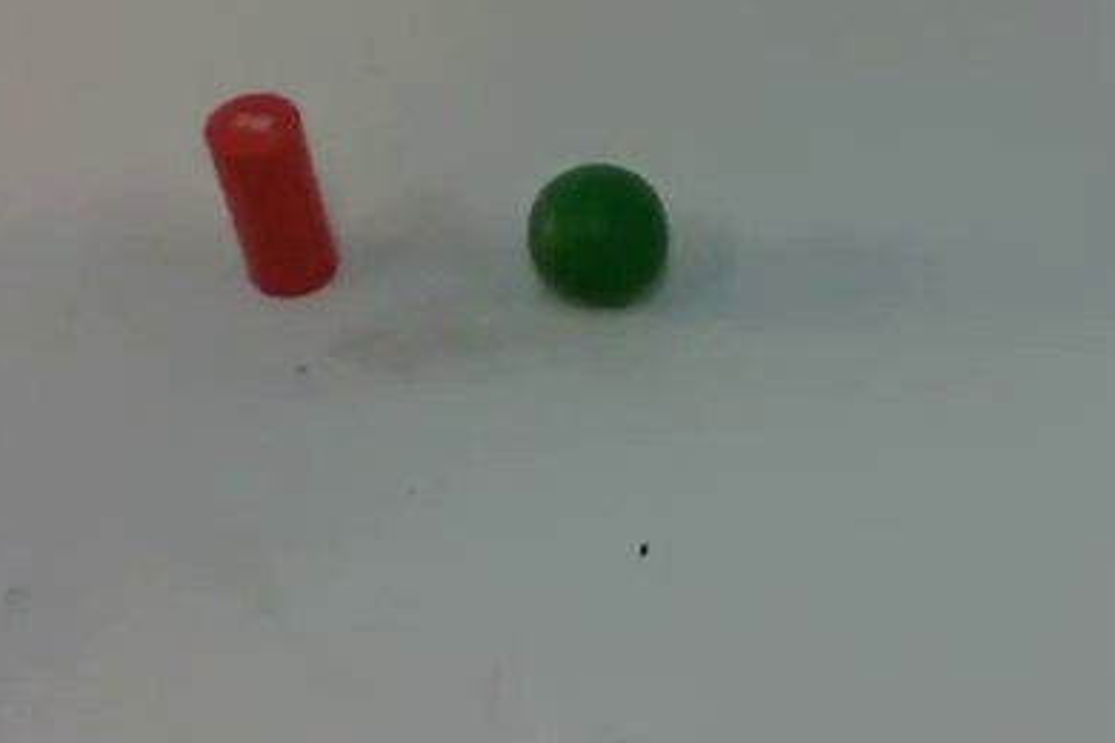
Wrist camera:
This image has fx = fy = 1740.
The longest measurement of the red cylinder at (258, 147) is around 7 centimeters.
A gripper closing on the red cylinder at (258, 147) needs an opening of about 3 centimeters.
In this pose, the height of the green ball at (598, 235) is 4 centimeters.
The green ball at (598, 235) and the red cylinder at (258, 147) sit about 10 centimeters from each other.
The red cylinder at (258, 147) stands 6 centimeters high.
